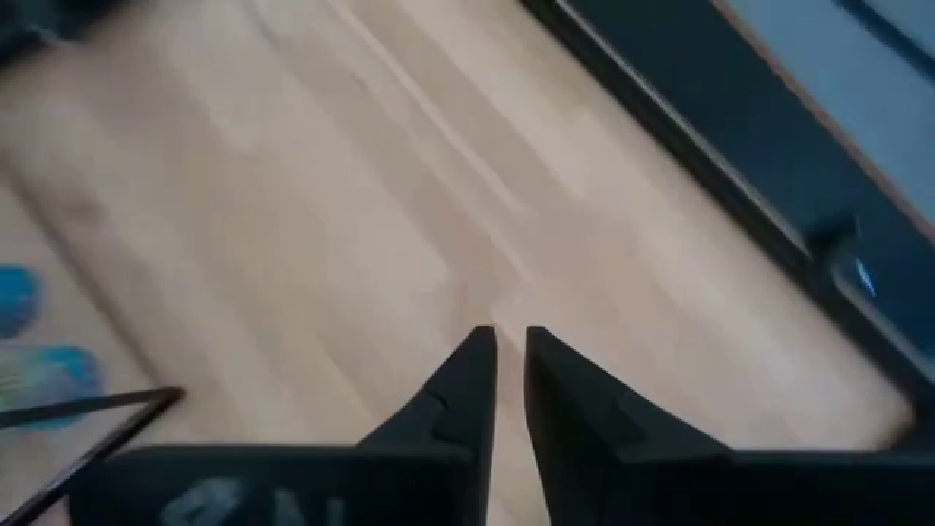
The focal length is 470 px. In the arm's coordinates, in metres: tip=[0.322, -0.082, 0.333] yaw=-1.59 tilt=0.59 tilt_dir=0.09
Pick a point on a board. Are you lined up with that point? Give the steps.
Board: pixel (509, 351)
Spot straight below the gripper: (503, 360)
Gap right in the image ≈ 0.006 m
Gap up in the image ≈ 0.008 m
Image right, in the arm's axes = (cos(yaw), sin(yaw)) = (cos(-1.59), sin(-1.59)) = (-0.019, -1.000)
Image up, in the arm's axes = (-sin(yaw), cos(yaw)) = (1.000, -0.019)
Move = gap right · image right + gap up · image up = 0.006 · (-0.019, -1.000) + 0.008 · (1.000, -0.019) = (0.008, -0.006) m
New position = tip + move = (0.322, -0.082) + (0.008, -0.006) = (0.330, -0.088) m
Distance to move = √(0.008² + (-0.006)²) = 0.010 m
Lined up (within 0.02 m)? 0.010 < 0.02, so yes
